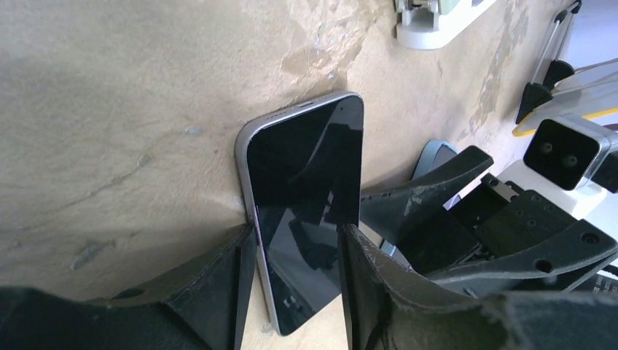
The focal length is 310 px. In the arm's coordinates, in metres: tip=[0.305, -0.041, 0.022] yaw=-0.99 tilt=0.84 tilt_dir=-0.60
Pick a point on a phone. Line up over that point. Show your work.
Phone: pixel (306, 168)
Spot straight below the gripper: (286, 223)
Offset right in the picture ≈ 0.013 m
Offset up in the picture ≈ 0.026 m
Picture right, in the arm's axes = (cos(yaw), sin(yaw)) = (cos(-0.99), sin(-0.99)) = (0.549, -0.836)
Picture up, in the arm's axes = (-sin(yaw), cos(yaw)) = (0.836, 0.549)
Move = offset right × picture right + offset up × picture up = 0.013 × (0.549, -0.836) + 0.026 × (0.836, 0.549) = (0.029, 0.003) m
New position = tip + move = (0.305, -0.041) + (0.029, 0.003) = (0.334, -0.038) m
Length of the move = √(0.029² + 0.003²) = 0.029 m
Lined up to begin with (within 0.02 m)? 0.029 ≥ 0.02, so no
